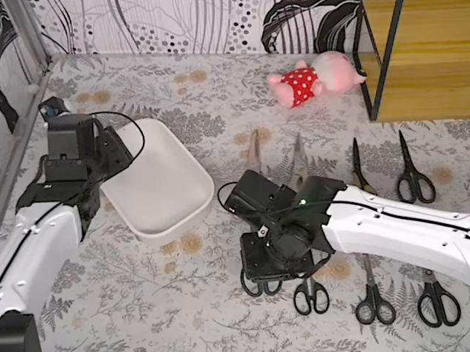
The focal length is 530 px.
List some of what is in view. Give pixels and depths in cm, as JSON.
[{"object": "pink plush pig toy", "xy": [332, 71], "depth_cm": 111.8}]
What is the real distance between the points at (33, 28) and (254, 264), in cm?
77.8
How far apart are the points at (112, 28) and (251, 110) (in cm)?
37.7
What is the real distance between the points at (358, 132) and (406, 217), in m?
0.564
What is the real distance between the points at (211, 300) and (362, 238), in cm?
41.0
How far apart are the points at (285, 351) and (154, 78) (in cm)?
64.5
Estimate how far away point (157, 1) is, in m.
1.163
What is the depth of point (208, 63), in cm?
123.4
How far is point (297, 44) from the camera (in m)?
1.257
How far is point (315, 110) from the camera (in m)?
1.139
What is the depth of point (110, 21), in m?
1.197
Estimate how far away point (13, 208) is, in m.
0.995
